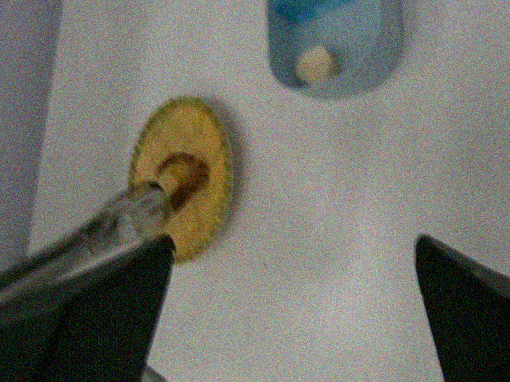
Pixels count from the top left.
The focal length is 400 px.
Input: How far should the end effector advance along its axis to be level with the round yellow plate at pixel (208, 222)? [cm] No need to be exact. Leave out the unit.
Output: 15
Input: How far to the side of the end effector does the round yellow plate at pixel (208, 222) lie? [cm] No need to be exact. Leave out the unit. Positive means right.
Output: -9
